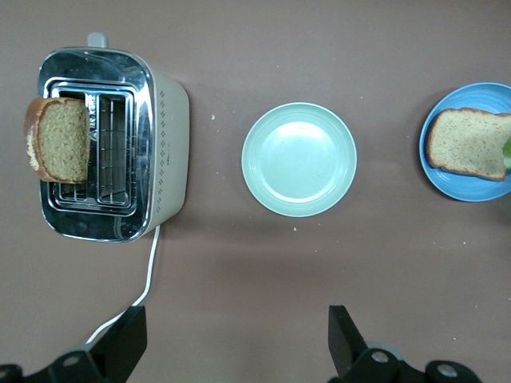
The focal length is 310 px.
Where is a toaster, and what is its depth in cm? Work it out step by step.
Location: (133, 189)
Edge pixels: (113, 49), (113, 241)
Apparent size = 241 - 49 = 192 px
Real size ≈ 24.4 cm
Distance from the camera = focal length × real size / apparent size = 310 × 24.4 / 192 = 39.4 cm
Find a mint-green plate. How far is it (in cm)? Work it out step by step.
Location: (299, 155)
Edge pixels: (242, 159), (356, 159)
Apparent size = 356 - 242 = 114 px
Real size ≈ 20.0 cm
Distance from the camera = focal length × real size / apparent size = 310 × 20.0 / 114 = 54.4 cm
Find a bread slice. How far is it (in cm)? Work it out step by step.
Location: (56, 121)
Edge pixels: (57, 98), (57, 181)
Apparent size = 181 - 98 = 83 px
Real size ≈ 10.0 cm
Distance from the camera = focal length × real size / apparent size = 310 × 10.0 / 83 = 37.3 cm
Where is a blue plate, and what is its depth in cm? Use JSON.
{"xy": [487, 96], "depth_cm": 51.7}
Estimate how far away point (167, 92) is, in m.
0.44
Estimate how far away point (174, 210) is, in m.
0.53
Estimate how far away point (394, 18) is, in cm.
52.1
